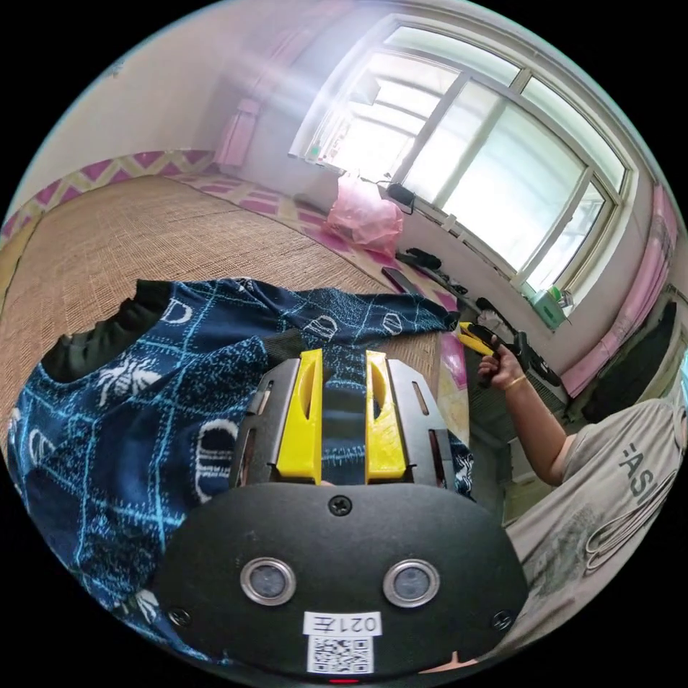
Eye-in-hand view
1. Depth of point <512, 248> minus depth of point <345, 330>? Round it.
27in
2. Point <278, 175> closer than point <267, 362>?
no
3. Determine whether point <483, 265> is located at a distance greater than 20in from the camera.
yes
4. Estimate the distance between the camera and point <298, 228>. Round it.
30in
5. Depth of point <476, 417> from the viewer? Round it.
61in
